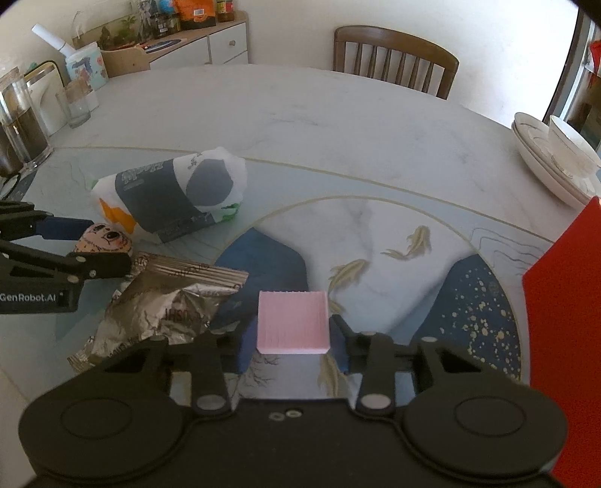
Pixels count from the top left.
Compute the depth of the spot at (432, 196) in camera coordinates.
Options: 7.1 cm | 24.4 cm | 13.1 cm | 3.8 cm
24.4 cm

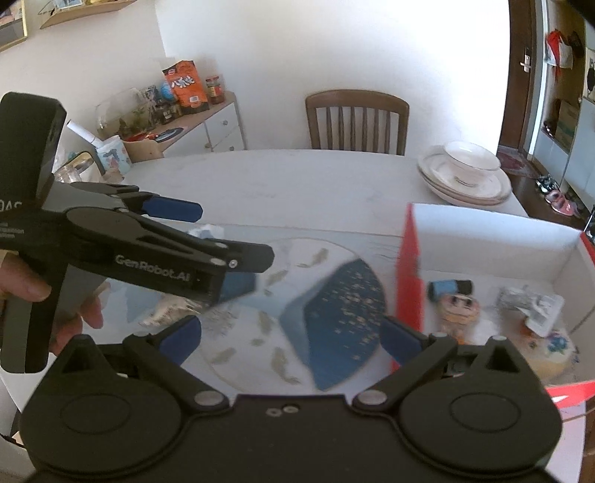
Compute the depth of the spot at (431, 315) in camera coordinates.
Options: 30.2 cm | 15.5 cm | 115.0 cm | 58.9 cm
30.2 cm

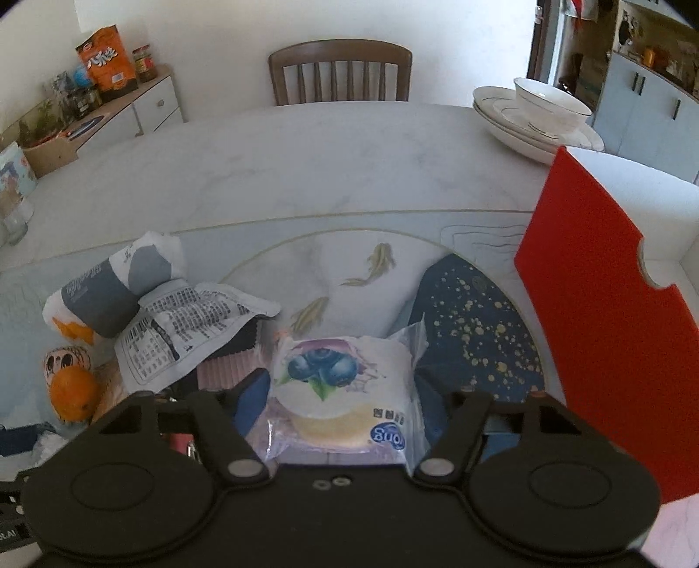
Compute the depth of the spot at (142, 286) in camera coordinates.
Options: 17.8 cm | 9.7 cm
17.8 cm

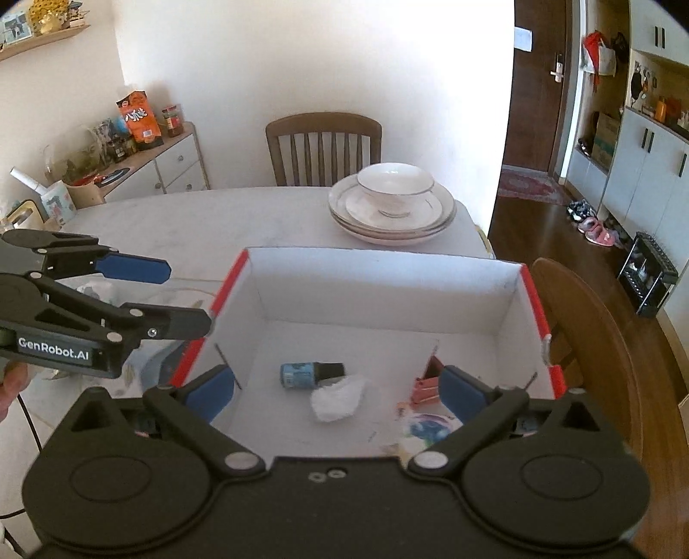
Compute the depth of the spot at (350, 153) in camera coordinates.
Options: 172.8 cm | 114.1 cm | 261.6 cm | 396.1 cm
114.1 cm

